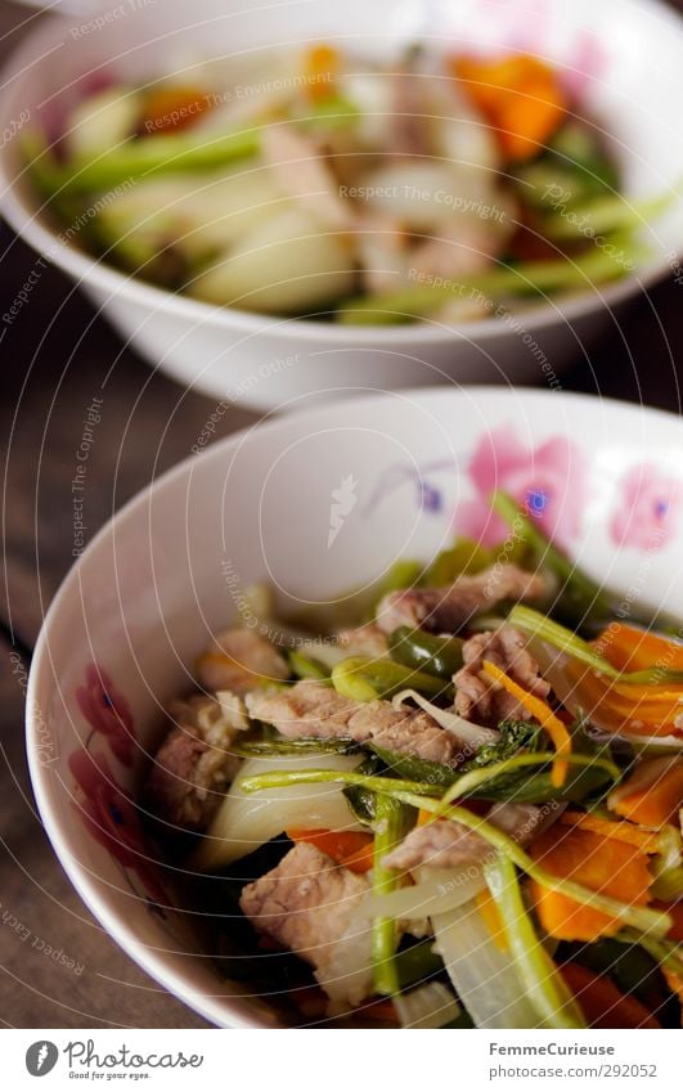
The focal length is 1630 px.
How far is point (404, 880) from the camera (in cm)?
32.3
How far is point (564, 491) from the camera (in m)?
0.40
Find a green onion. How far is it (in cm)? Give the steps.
Position in the image: (486, 831)
Opposite edges: (251, 777), (668, 924)
Span in the image = sqrt((668 - 251)^2 + (924 - 777)^2) = 442 px
Physical span: about 8.6 cm
Distance = focal length * physical span / span in the image = 1630 * 8.6 / 442 = 31.7 cm
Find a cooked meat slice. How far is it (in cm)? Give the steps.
Position in the image: (355, 720)
Opposite edges: (247, 700), (461, 746)
Span in the image = sqrt((461 - 247)^2 + (746 - 700)^2) = 219 px
Physical span: about 4.5 cm
Distance = focal length * physical span / span in the image = 1630 * 4.5 / 219 = 33.5 cm
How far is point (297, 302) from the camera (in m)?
0.46
